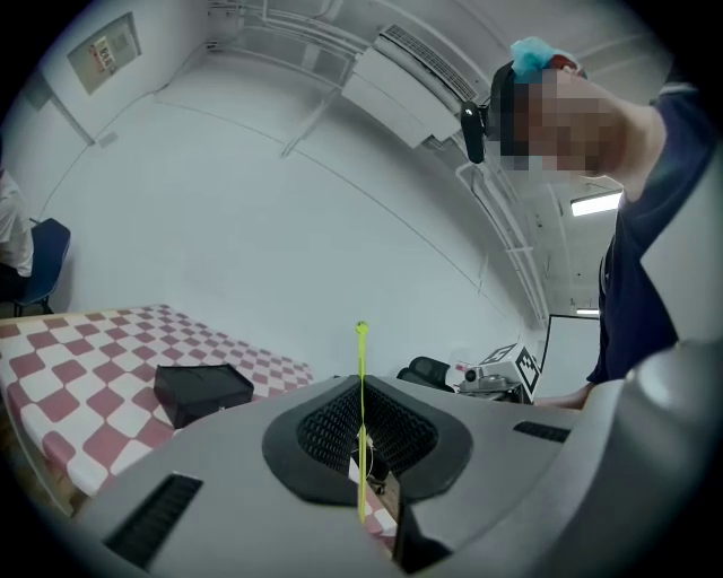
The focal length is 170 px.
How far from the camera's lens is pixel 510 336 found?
262.4 centimetres

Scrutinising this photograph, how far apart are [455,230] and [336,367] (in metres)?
1.939

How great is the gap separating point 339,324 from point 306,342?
25.5 cm

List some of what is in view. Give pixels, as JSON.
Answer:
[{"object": "thin yellow-green star stick", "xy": [362, 367]}]

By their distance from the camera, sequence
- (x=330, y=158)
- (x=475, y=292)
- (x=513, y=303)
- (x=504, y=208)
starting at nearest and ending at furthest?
(x=330, y=158)
(x=504, y=208)
(x=475, y=292)
(x=513, y=303)

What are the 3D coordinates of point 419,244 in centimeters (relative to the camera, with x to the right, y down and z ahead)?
(55.5, -43.1, 153.6)

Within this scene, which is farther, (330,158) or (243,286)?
(330,158)

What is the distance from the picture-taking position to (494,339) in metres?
2.257

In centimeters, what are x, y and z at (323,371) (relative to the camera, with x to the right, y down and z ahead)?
(-26.2, 58.0, 111.6)

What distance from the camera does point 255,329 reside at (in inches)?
37.01

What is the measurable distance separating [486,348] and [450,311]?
3.875ft

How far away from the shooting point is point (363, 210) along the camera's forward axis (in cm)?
128.4

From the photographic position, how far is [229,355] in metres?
0.663

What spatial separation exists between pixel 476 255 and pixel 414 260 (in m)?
1.200

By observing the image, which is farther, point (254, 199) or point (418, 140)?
point (418, 140)

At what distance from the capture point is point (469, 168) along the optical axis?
1404mm

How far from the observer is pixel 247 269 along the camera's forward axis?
3.044ft

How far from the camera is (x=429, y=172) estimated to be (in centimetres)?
168.8
